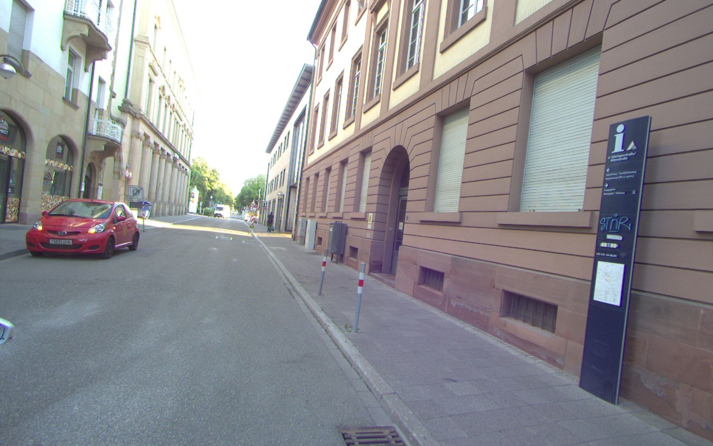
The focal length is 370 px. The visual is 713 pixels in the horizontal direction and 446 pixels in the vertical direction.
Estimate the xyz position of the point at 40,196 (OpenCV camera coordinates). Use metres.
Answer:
(-12.37, -1.36, 14.27)

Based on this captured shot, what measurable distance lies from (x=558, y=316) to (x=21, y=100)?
16.9m

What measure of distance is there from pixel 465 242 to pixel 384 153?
516cm

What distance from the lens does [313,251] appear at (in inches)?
715

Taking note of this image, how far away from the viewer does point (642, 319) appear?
3735mm

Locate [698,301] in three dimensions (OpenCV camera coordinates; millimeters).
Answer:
(3121, 605, 3363)

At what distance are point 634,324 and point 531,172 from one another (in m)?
2.64

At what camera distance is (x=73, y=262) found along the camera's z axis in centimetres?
824

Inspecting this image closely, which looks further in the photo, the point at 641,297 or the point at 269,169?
the point at 269,169

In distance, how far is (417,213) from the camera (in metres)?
8.71

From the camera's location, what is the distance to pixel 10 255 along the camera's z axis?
26.7 ft

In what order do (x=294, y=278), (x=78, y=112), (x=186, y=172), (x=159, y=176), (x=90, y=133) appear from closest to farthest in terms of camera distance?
(x=294, y=278), (x=78, y=112), (x=90, y=133), (x=159, y=176), (x=186, y=172)

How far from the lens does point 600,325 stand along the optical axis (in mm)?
3887

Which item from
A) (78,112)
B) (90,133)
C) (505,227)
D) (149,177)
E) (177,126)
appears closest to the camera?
(505,227)

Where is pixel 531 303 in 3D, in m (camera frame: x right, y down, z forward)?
(2.57, 1.01, 5.43)

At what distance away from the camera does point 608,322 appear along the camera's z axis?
12.5ft

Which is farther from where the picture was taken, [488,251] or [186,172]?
[186,172]

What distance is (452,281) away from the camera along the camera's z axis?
6914mm

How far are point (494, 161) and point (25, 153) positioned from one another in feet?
53.0

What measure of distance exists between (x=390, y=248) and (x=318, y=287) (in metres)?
3.36

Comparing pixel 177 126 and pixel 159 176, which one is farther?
pixel 177 126

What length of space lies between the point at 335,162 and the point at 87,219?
9.98 meters

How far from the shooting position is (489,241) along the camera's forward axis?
6.17 metres
